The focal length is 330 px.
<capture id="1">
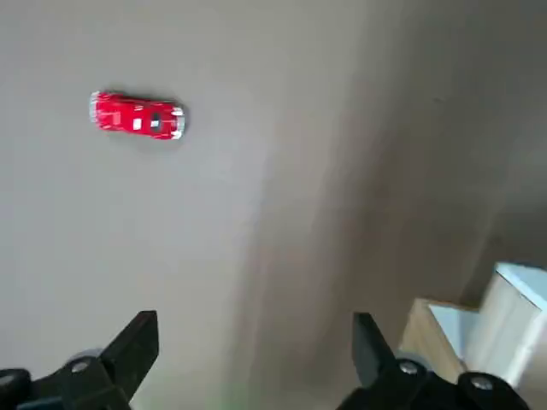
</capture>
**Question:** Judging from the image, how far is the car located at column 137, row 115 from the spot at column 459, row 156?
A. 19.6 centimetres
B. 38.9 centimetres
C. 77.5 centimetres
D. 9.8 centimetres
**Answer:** B

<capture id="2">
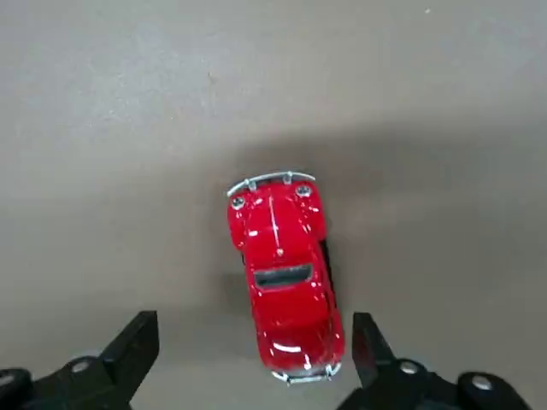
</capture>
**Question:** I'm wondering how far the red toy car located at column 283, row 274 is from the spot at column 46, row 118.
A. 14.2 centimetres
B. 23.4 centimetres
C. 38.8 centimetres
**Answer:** A

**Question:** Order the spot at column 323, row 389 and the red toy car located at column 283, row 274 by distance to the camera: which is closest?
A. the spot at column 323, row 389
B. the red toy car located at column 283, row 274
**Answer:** B

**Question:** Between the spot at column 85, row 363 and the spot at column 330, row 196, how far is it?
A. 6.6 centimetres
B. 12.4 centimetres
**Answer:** B

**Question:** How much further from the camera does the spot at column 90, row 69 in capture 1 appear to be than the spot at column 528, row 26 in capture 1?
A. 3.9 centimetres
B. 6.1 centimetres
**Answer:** B

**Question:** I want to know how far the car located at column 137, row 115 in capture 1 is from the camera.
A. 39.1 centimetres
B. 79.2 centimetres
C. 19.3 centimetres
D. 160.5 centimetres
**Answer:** A

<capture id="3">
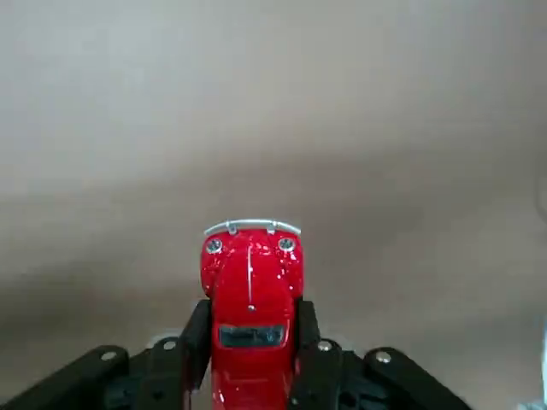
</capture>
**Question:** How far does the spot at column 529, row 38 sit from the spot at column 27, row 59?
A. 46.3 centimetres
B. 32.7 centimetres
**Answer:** A

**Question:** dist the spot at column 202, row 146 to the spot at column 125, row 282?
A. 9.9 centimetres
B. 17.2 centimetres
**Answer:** B

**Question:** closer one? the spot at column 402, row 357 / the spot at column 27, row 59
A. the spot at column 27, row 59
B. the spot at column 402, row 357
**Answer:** B

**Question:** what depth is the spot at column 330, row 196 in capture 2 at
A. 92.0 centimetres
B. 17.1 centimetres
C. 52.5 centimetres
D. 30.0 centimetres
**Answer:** B

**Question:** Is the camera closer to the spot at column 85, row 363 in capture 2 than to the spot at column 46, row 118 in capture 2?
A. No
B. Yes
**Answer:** B

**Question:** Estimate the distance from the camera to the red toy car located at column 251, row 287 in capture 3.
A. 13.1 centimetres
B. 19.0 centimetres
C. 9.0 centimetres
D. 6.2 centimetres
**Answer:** A

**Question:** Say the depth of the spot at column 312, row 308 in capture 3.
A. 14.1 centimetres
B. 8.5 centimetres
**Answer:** A

